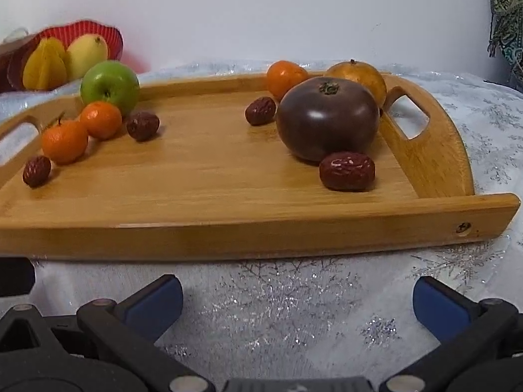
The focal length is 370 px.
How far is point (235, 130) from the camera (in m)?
0.284
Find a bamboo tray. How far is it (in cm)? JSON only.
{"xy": [216, 188], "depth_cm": 21.3}
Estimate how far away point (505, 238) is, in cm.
17.9
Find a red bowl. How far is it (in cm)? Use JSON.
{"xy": [66, 32], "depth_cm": 57.2}
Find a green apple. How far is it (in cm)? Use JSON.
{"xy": [113, 82], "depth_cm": 29.2}
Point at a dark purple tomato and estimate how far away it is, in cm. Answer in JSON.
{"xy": [326, 115], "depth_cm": 21.2}
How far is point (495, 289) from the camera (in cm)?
15.2
